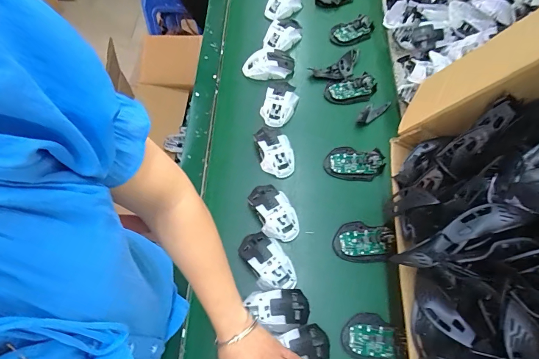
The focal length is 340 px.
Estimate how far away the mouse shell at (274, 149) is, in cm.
66.5
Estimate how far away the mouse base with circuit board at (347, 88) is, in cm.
73.4
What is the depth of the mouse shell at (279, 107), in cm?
71.2
